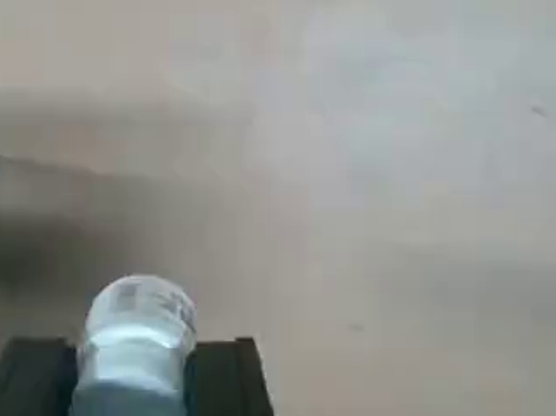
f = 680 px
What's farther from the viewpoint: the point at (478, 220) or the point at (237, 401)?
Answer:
point at (478, 220)
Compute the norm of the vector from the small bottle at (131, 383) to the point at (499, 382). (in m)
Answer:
0.313
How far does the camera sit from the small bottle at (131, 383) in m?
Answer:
0.126
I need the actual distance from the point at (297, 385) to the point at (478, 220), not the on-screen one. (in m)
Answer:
0.132
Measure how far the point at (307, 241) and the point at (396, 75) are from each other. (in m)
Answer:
0.099
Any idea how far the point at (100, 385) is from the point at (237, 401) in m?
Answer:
0.026
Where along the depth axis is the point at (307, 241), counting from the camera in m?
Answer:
0.370
